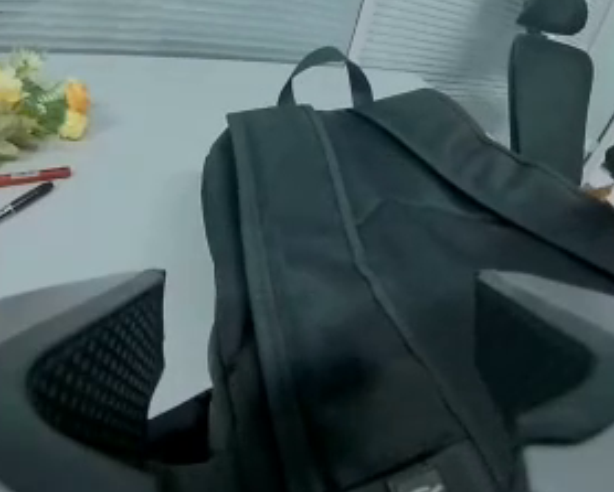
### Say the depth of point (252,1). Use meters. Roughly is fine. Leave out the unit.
0.50

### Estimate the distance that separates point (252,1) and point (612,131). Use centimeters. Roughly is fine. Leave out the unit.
227

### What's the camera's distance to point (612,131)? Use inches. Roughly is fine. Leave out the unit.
61

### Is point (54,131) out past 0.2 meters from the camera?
yes

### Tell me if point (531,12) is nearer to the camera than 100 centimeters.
yes

